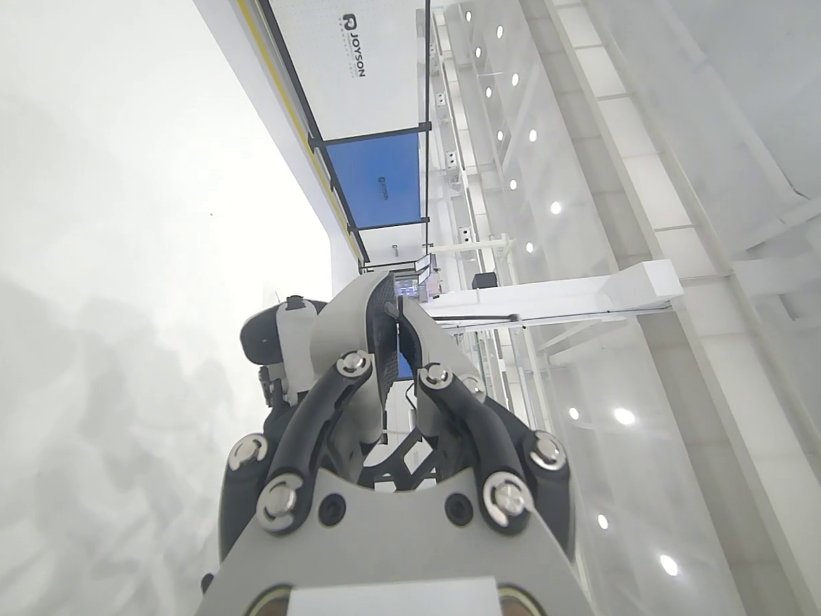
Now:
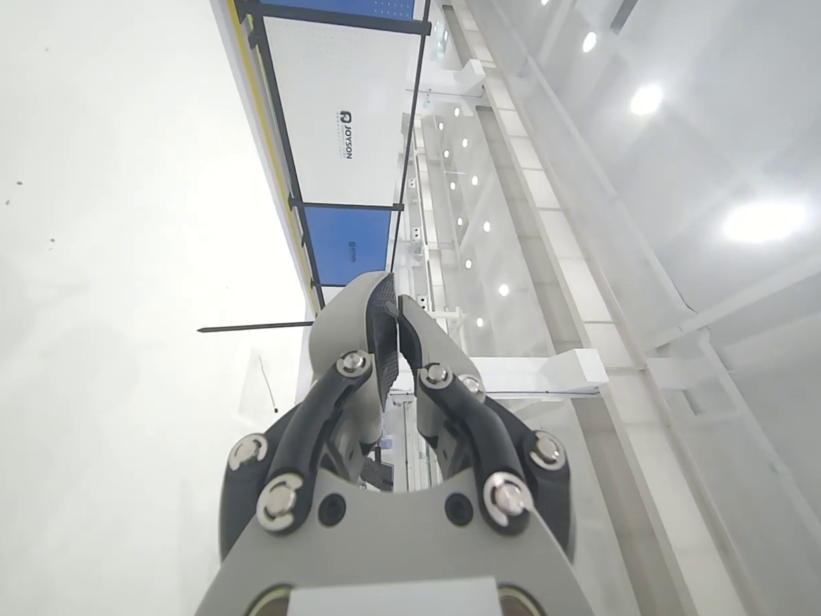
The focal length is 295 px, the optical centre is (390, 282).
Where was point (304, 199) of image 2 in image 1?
[324, 136]
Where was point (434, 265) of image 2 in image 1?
[474, 191]
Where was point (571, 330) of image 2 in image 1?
[638, 241]
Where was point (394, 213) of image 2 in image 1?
[421, 135]
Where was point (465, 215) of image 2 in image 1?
[506, 127]
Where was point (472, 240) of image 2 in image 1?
[516, 155]
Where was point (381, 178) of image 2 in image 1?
[403, 96]
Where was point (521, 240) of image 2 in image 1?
[575, 144]
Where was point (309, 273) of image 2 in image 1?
[344, 218]
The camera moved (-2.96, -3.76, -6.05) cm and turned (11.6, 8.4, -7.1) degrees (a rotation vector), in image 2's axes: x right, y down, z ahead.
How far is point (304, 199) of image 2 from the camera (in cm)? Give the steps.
Same point in image 1: (324, 136)
Lens distortion: small
Without the rotation = (324, 136) rotated by (-11.6, -8.4, 7.1) degrees = (298, 191)
Shift in y = 191 − 199 = -8 px, too small to triangulate
Depth ≈ 224.3 cm
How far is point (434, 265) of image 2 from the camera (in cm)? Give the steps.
Same point in image 1: (474, 191)
Lens distortion: small
Without the rotation = (474, 191) rotated by (-11.6, -8.4, 7.1) degrees = (433, 263)
Shift in y = 263 − 265 = -2 px, too small to triangulate
Depth ≈ 497.7 cm
